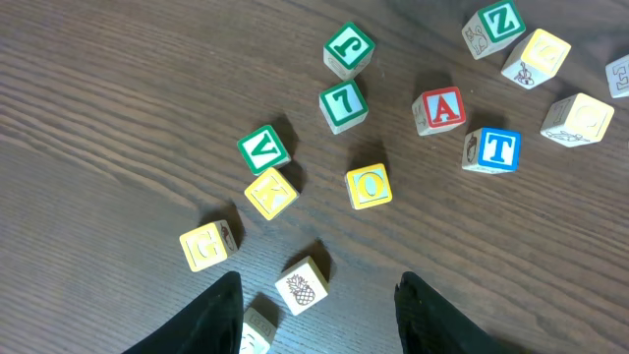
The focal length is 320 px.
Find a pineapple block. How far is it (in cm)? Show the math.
Location: (302, 286)
Opposite edges: (283, 297), (321, 274)
Size in pixels = √((321 - 283)² + (297 - 274)²) = 44 px
Actual size ≈ 3.3 cm
Distance = focal length × actual size / size in pixels = 320 × 3.3 / 44 = 24.0 cm
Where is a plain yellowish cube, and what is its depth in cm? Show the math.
Location: (208, 244)
Opposite edges: (184, 254), (232, 235)
Size in pixels = √((232 - 184)² + (254 - 235)²) = 52 px
Actual size ≈ 3.8 cm
Distance = focal length × actual size / size in pixels = 320 × 3.8 / 52 = 23.4 cm
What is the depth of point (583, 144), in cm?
25.3
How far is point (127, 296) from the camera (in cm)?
27.2
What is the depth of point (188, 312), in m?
0.069
